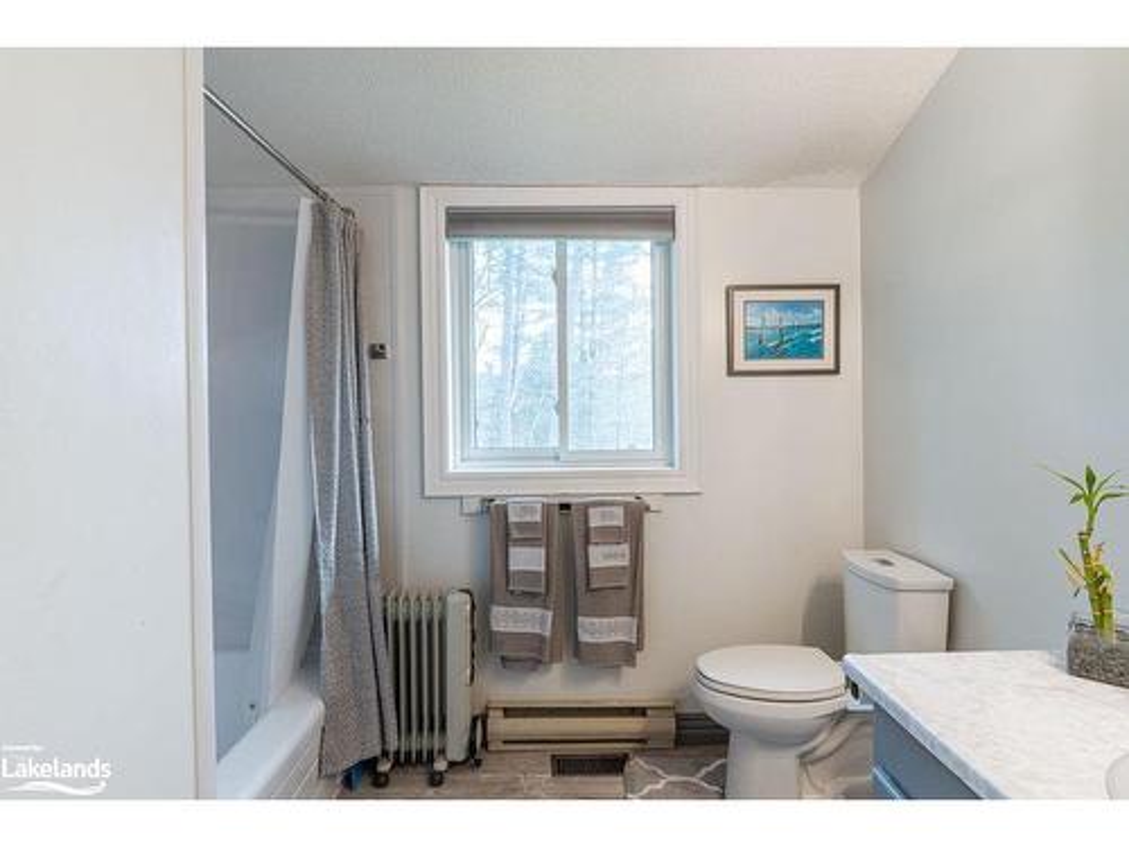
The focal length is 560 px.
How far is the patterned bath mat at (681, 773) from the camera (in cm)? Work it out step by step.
Edges: (624, 774), (725, 774)
True size ≈ 33.2 cm
Size in pixels = 725 - 624 = 101 px
Depth = focal length · true size / size in pixels = 560 · 33.2 / 101 = 184.1 cm
